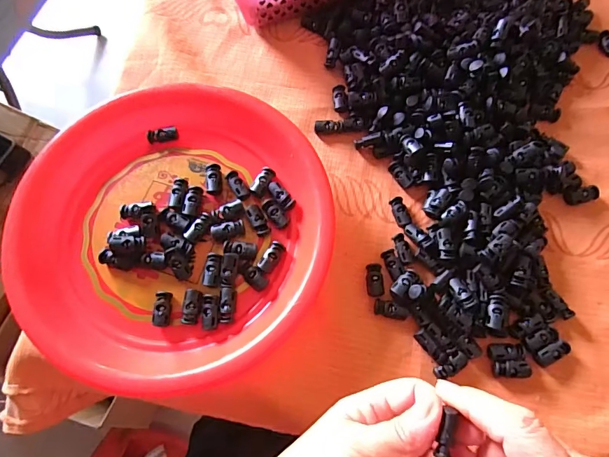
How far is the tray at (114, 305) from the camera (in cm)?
34.8
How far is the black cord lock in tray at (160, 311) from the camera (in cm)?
33.2
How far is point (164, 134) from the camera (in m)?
0.381
